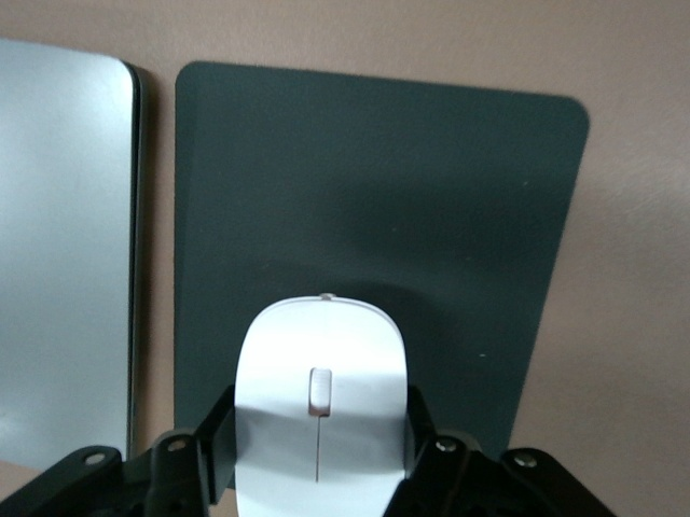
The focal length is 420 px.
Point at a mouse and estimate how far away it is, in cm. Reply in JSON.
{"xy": [320, 404], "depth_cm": 13.0}
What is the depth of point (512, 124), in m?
0.157
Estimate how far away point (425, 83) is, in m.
0.157
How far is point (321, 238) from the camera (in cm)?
17.7
